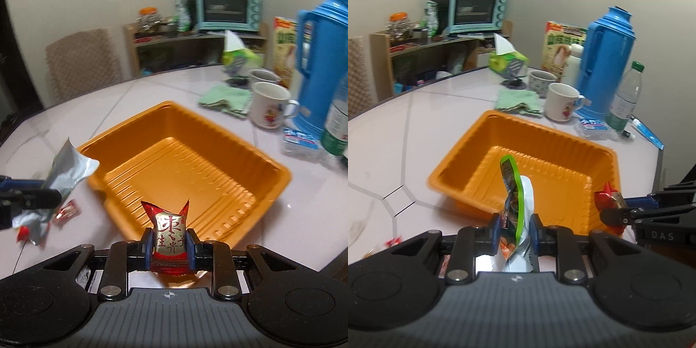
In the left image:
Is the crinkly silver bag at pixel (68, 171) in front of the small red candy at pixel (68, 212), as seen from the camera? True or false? true
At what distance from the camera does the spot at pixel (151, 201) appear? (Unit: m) 0.307 meters
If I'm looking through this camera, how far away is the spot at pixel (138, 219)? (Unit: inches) 11.3 inches
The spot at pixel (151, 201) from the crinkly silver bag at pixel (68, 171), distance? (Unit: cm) 15.4 centimeters
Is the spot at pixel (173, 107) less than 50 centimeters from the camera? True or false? true
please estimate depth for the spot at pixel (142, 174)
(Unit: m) 0.347 meters
